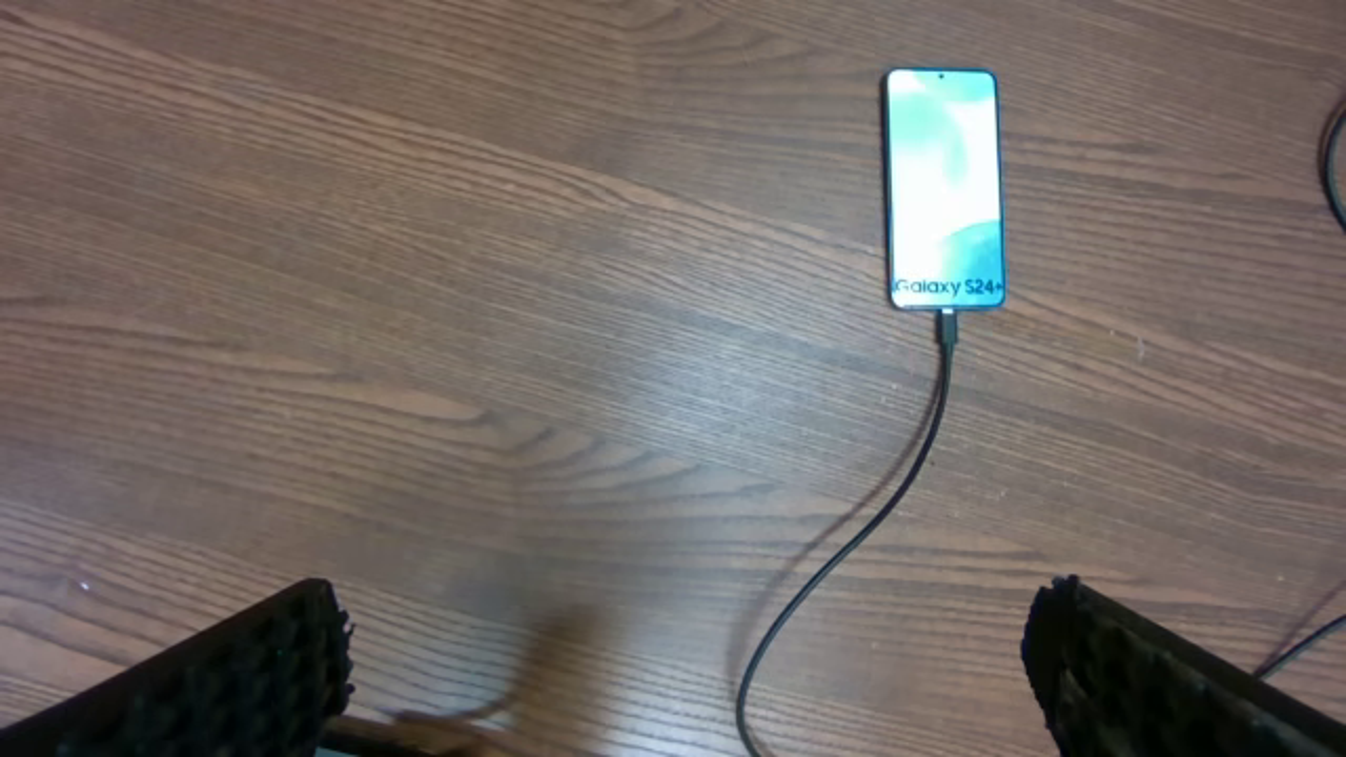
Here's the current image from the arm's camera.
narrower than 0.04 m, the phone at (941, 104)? No
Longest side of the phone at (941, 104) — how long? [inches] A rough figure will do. My estimate is 6 in.
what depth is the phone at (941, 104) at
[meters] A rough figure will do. Close to 0.44 m.
